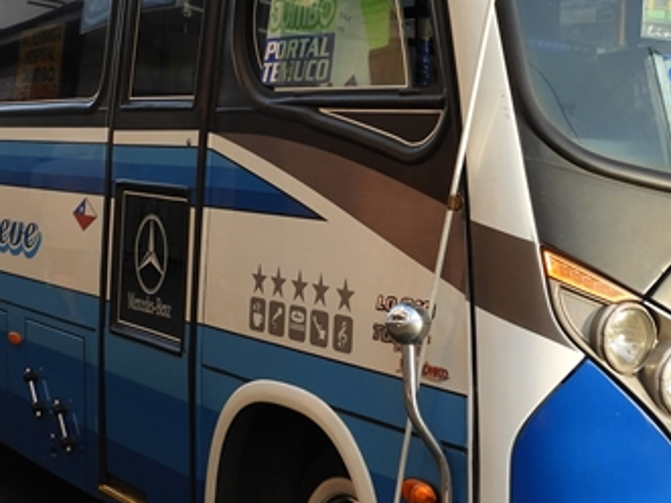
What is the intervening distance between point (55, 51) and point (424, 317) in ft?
9.83

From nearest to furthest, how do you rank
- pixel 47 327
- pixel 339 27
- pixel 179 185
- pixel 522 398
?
1. pixel 522 398
2. pixel 339 27
3. pixel 179 185
4. pixel 47 327

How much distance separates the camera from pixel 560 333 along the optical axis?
123 inches

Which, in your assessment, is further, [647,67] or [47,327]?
[47,327]

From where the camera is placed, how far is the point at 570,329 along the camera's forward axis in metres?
3.12

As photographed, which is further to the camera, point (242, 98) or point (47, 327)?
point (47, 327)

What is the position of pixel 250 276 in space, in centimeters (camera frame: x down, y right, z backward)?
(8, -25, -426)

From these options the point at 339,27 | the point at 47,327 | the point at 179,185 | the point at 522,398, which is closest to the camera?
the point at 522,398

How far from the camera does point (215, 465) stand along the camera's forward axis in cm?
438

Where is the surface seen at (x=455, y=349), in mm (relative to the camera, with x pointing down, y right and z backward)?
(235, 287, -3322)

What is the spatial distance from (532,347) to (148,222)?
2144 millimetres

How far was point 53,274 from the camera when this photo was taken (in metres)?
5.66

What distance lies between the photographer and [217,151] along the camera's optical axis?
4479mm

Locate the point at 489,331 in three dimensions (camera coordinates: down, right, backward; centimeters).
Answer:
(19, 36, -322)

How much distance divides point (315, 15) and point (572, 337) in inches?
57.6

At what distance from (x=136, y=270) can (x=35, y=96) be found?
1403 mm

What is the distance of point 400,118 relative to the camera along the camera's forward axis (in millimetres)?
3634

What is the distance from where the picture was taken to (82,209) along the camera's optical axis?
5.43m

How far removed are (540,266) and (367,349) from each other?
676 mm

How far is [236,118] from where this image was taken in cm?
438

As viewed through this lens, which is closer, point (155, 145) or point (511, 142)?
point (511, 142)

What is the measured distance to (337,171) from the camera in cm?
386

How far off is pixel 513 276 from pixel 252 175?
130cm
